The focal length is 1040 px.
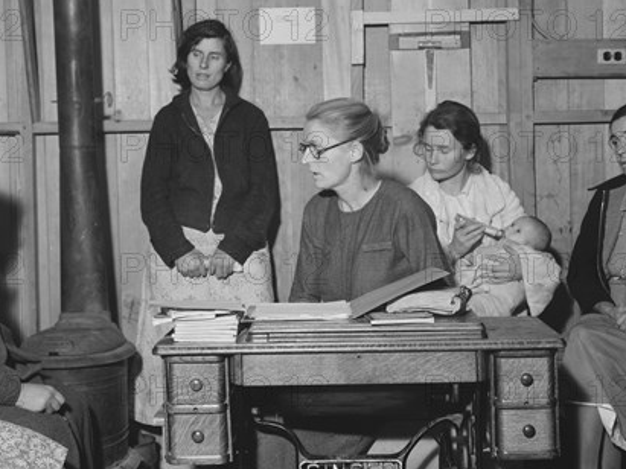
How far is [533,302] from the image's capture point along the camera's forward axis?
15.5 feet

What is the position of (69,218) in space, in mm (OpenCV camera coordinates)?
(-1173, -77, 4986)

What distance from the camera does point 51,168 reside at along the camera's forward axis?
556cm

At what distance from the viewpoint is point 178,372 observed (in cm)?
311

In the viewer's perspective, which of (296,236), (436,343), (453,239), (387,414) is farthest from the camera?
(296,236)

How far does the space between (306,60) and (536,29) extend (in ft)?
4.04

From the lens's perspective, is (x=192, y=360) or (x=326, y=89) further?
(x=326, y=89)

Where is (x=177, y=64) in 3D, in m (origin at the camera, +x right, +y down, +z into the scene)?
(-0.68, -0.85, 5.18)

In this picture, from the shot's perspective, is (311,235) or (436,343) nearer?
(436,343)

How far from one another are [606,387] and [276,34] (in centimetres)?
248

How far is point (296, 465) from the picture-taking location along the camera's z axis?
13.2ft

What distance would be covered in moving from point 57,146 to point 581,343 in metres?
2.87

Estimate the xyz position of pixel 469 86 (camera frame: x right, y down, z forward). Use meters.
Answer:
(0.83, -0.79, 5.58)

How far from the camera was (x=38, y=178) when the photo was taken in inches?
218

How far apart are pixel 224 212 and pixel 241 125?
1.46 ft

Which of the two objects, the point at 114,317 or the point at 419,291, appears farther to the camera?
the point at 114,317

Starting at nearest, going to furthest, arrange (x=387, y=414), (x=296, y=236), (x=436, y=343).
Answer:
(x=436, y=343) → (x=387, y=414) → (x=296, y=236)

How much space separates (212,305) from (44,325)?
2.61 metres

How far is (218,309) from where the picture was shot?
3.27m

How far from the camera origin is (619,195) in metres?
4.97

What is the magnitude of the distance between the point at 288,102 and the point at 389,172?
66 centimetres

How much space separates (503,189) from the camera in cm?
499

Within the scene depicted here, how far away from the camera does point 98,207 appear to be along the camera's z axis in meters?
5.05
